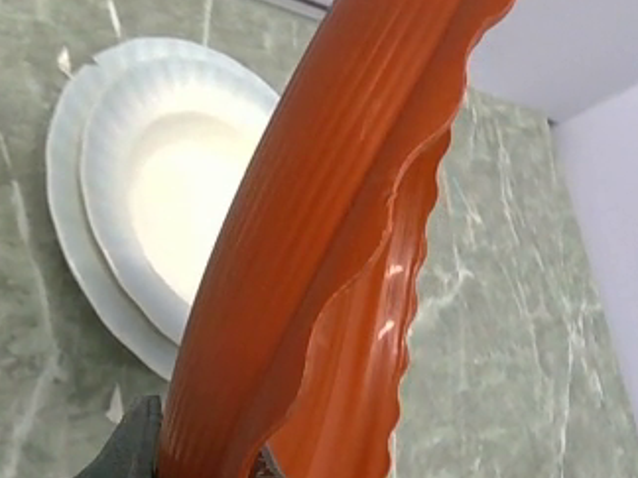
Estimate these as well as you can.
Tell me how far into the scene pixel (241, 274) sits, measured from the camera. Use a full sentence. Measured from the camera, pixel (241, 274) is 0.089 meters away.
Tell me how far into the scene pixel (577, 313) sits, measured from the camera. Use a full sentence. Measured from the camera, pixel (577, 313) is 0.784 meters away.
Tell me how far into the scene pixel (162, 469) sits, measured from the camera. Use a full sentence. Measured from the camera, pixel (162, 469) is 0.098 meters away.
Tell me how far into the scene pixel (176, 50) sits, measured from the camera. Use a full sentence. Measured from the camera, pixel (176, 50) is 0.434 meters away.
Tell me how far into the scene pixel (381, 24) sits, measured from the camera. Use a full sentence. Measured from the camera, pixel (381, 24) is 0.093 meters away.
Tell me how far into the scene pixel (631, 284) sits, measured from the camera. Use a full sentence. Measured from the camera, pixel (631, 284) is 0.857 meters away.
